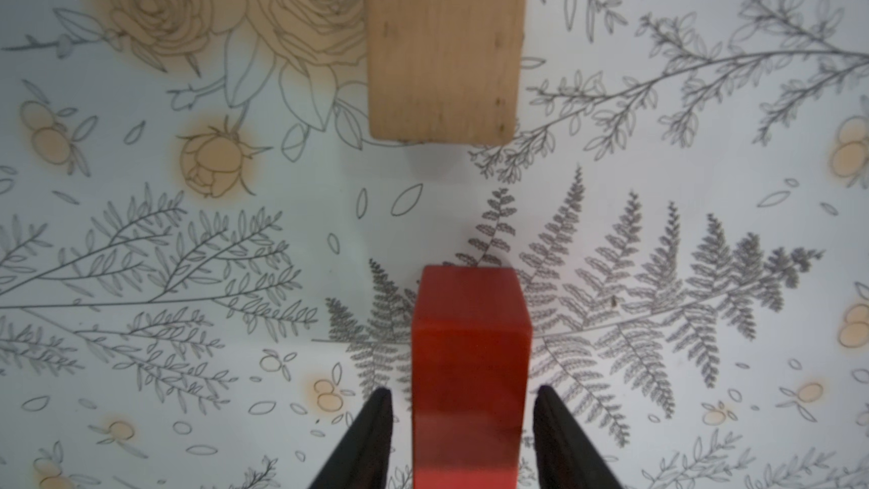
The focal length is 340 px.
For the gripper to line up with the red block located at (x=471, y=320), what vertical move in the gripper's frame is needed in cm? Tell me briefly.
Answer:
A correction of 3.0 cm up.
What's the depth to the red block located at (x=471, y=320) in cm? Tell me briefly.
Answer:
8.0 cm or so.
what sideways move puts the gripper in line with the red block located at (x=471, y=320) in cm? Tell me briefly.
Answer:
0.3 cm to the right, roughly.
